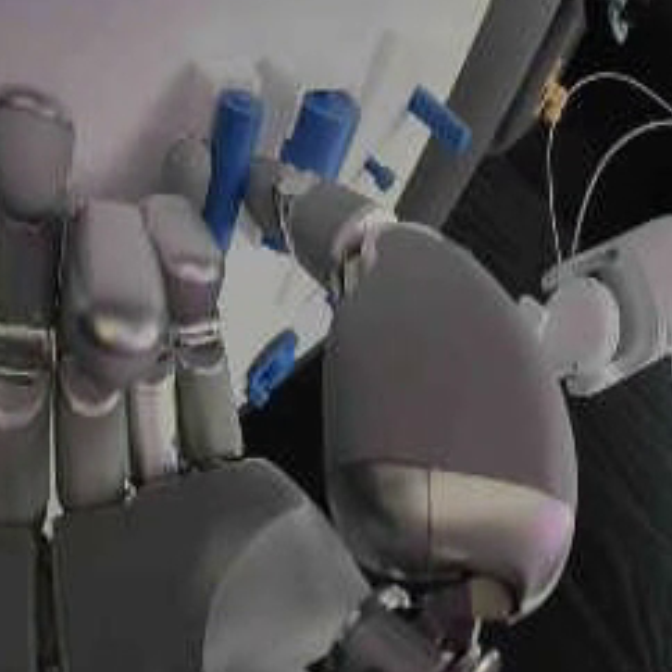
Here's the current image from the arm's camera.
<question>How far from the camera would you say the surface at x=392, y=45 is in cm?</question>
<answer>17.5 centimeters.</answer>
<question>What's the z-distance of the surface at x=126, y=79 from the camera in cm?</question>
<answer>8.0 centimeters.</answer>
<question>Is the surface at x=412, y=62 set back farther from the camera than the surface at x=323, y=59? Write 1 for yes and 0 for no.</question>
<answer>1</answer>
